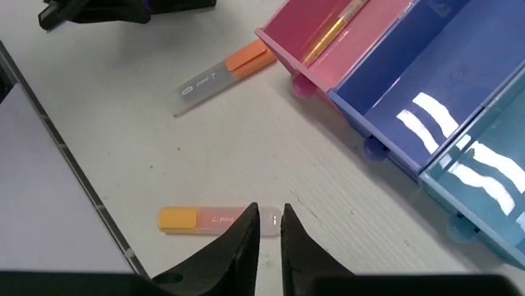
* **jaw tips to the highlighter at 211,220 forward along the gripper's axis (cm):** 8.3
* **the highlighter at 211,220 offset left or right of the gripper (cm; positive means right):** -5.8
